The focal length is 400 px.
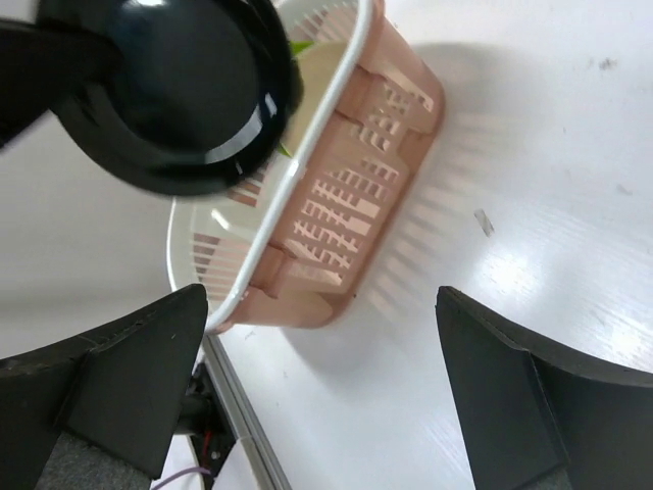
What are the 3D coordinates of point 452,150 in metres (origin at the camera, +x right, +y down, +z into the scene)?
(0.130, -0.102, 0.444)

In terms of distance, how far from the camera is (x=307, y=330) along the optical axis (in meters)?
0.543

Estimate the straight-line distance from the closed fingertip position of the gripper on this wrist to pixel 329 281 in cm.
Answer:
30.6

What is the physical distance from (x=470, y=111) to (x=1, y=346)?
896mm

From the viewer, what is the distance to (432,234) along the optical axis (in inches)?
17.04

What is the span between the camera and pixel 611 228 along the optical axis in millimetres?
304

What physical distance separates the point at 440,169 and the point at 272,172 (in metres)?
0.321

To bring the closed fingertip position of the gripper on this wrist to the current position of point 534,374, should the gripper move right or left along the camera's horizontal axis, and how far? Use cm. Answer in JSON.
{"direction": "right", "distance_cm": 4.4}

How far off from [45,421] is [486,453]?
96mm

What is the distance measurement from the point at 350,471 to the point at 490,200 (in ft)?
1.040

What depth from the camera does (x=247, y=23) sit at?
22.1 centimetres

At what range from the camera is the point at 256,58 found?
0.746 ft

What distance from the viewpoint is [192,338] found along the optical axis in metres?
0.135

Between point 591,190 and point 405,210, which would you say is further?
point 405,210

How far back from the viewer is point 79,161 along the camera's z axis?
688 mm

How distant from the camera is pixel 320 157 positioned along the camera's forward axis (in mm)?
365

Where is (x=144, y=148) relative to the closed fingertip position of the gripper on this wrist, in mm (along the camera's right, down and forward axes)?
(-116, -79, 104)

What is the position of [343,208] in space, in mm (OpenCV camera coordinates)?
(8, -35, 419)

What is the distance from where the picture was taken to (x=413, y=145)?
1.462ft

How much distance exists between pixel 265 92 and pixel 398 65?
0.670 feet

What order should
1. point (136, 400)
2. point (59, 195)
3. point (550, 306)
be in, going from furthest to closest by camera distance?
point (59, 195) → point (550, 306) → point (136, 400)

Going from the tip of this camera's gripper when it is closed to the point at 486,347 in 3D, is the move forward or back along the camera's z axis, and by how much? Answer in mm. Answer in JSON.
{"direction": "back", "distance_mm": 49}

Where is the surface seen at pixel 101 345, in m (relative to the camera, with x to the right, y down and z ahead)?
(-0.051, 0.023, 0.086)

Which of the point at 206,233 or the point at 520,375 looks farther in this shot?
the point at 206,233

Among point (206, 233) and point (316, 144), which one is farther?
point (206, 233)

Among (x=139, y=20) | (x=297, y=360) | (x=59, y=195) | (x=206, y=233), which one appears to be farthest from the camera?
(x=59, y=195)

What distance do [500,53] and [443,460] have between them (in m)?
0.415
